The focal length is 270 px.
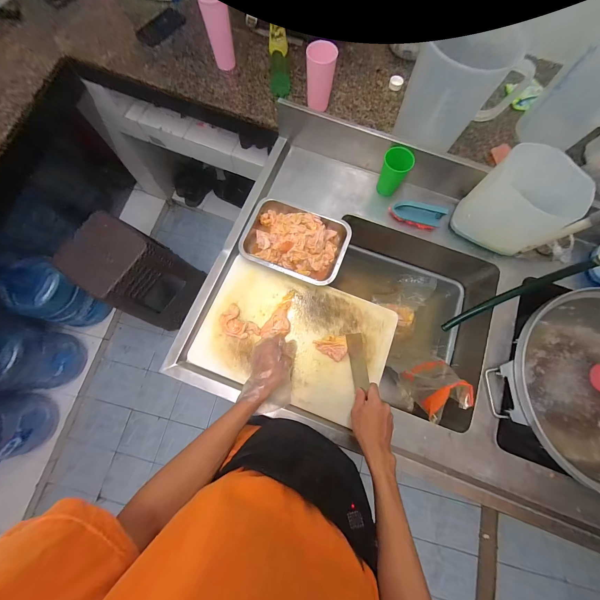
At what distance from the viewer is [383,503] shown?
0.42 metres

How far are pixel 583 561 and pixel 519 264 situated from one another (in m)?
1.48

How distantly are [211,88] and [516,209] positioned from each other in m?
0.90

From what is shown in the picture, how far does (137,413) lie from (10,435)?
440 mm

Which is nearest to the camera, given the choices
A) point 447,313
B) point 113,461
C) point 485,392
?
point 485,392

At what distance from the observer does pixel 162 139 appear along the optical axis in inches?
41.69

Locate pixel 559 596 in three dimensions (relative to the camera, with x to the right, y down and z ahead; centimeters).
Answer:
(115.5, 132.1, 117.4)

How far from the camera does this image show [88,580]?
0.741 feet

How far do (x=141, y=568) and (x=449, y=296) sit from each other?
0.91 metres

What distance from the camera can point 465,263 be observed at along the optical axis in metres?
0.84

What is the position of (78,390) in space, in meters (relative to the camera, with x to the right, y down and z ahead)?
(-1.081, 0.443, 1.318)

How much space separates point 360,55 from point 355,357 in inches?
37.43

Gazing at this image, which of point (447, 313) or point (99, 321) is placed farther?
point (99, 321)

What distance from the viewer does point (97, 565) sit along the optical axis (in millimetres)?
239

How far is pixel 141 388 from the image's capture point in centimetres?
140.1

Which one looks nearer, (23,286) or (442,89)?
(442,89)

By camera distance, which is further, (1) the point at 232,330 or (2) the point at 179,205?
(2) the point at 179,205

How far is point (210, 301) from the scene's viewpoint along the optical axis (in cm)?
67.5

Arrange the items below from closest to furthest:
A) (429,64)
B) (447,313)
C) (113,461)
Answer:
(429,64)
(447,313)
(113,461)

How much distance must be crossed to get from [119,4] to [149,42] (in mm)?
176

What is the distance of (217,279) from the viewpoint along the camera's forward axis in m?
0.68

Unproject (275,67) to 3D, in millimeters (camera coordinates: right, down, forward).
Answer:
(-67, -665, 767)

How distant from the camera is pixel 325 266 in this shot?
0.70m
